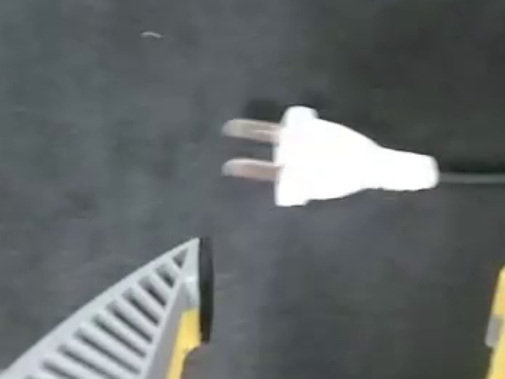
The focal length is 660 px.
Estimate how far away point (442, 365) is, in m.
0.20
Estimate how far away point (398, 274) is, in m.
0.19
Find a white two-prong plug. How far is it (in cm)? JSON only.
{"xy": [330, 159], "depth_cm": 16.7}
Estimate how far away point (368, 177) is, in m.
0.17
